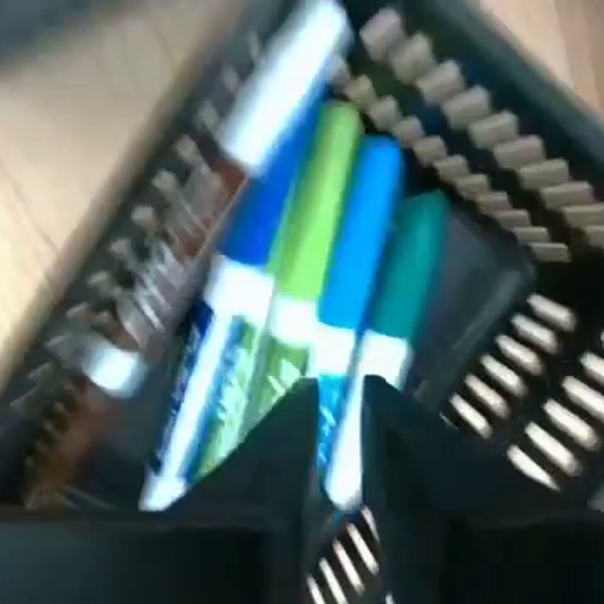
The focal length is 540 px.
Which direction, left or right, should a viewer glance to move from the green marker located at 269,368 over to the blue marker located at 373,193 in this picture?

right

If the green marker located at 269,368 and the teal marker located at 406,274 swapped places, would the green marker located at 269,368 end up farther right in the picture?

yes

